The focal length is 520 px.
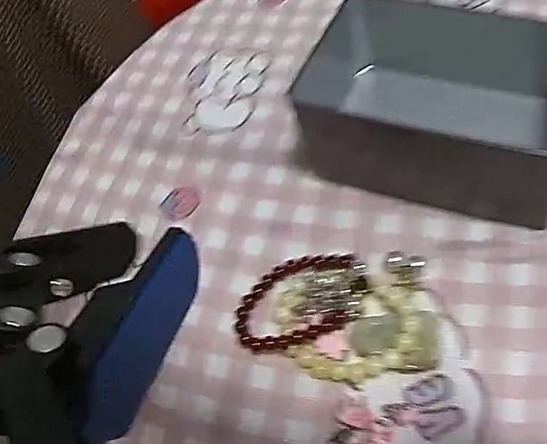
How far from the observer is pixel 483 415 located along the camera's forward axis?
21.5 centimetres

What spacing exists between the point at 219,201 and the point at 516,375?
193 mm

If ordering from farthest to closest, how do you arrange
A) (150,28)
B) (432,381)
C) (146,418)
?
(150,28) > (146,418) > (432,381)

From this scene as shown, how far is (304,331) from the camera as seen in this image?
0.253 m

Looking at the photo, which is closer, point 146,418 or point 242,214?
point 146,418

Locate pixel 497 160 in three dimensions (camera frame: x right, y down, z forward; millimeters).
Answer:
(100, -26, 216)

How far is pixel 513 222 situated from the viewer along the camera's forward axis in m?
0.253

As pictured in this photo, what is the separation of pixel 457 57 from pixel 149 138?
215mm

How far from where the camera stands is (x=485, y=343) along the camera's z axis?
0.758ft

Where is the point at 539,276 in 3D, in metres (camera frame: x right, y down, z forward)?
(0.131, 0.033, 0.238)

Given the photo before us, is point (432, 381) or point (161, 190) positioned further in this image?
point (161, 190)

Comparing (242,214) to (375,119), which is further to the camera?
(242,214)

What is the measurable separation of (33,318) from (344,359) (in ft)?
0.570

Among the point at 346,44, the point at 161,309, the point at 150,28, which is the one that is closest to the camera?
the point at 161,309

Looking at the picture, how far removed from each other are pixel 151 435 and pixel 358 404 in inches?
4.22

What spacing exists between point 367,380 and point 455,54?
0.198 m

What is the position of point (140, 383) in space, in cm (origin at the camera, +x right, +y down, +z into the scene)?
(-2.6, 3.2, 9.5)

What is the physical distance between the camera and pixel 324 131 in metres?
0.256

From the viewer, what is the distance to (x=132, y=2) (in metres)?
1.006

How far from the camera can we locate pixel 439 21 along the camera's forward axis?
0.274m

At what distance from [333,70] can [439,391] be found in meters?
0.189

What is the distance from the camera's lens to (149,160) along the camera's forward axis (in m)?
0.345

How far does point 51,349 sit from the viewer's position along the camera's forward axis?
0.082m
